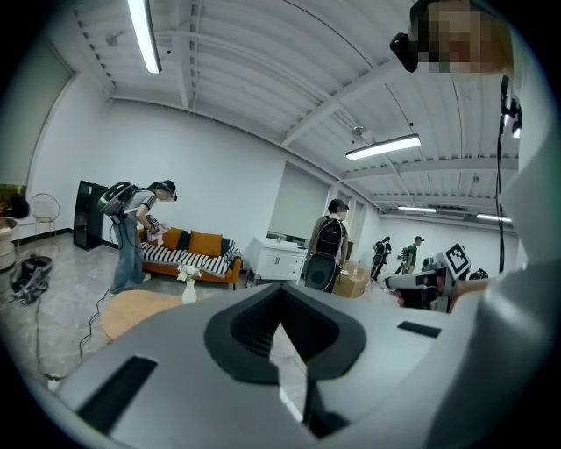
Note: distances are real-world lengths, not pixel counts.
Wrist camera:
How far do you reckon pixel x=161, y=282 is from pixel x=358, y=293? A rough figure will do.
Answer: Estimated: 3.6 meters.
Depth estimate for pixel x=196, y=248, please. A rough figure will do.
Answer: I'd estimate 1.9 meters.
Need depth of pixel x=324, y=197 from the camera. A rough figure will do.
Answer: It's roughly 3.5 meters from the lens.
